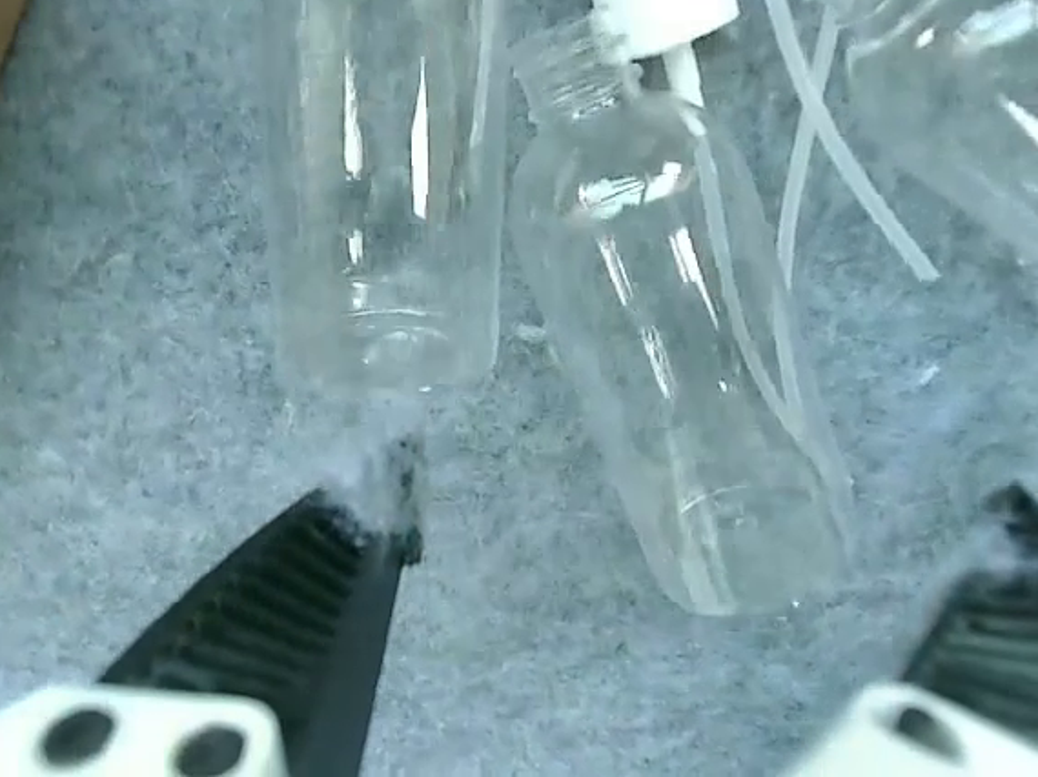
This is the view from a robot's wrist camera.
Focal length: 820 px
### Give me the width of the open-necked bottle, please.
Around 49 mm across.

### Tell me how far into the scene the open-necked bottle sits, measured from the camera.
Somewhere near 173 mm.

